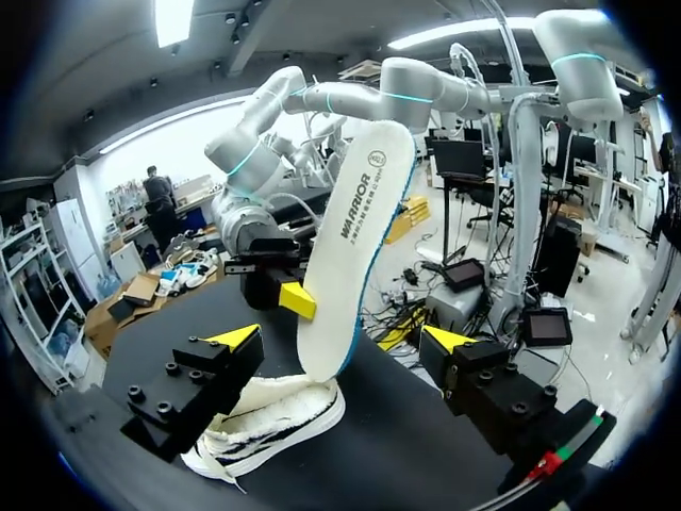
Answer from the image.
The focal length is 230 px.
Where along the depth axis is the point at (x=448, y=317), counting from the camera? 96.7 cm
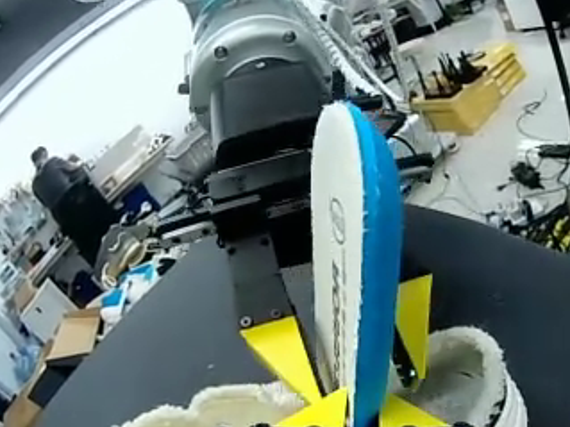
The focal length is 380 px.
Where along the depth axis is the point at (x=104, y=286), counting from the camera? 139.3 cm
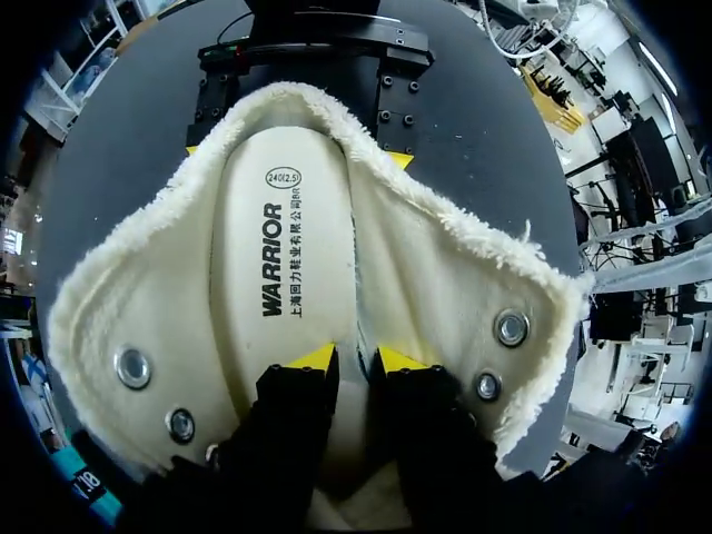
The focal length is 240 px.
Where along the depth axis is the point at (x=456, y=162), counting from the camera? 14.5 cm
